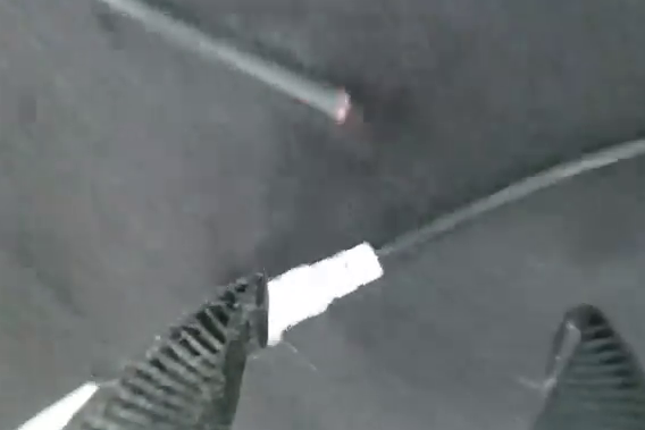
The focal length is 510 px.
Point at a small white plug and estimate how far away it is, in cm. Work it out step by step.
Position in the image: (320, 280)
Edge pixels: (300, 265), (327, 307)
Size in the image = √((327 − 300)² + (307 − 265)²) = 50 px
Physical size ≈ 1.4 cm
Depth = focal length × physical size / size in the image = 510 × 1.4 / 50 = 14.3 cm
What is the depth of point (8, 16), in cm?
11.7
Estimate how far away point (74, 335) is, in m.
0.152
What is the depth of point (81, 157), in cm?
12.9
